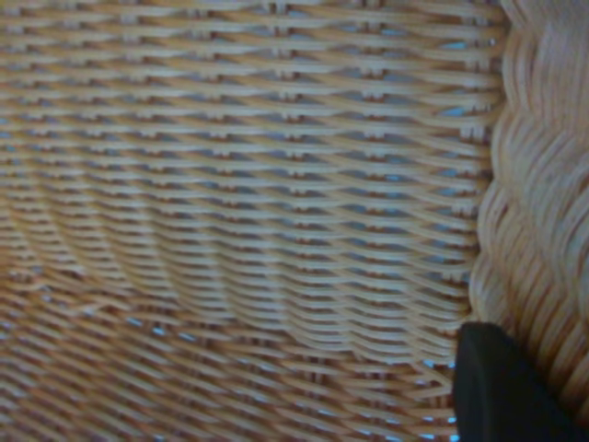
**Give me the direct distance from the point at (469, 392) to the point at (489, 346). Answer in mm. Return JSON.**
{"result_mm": 10}

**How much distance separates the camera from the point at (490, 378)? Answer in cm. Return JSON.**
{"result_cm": 9.8}

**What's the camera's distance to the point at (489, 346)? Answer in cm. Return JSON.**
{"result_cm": 11.0}

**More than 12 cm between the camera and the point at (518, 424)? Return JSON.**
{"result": false}

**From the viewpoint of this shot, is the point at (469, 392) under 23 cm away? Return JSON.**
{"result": true}

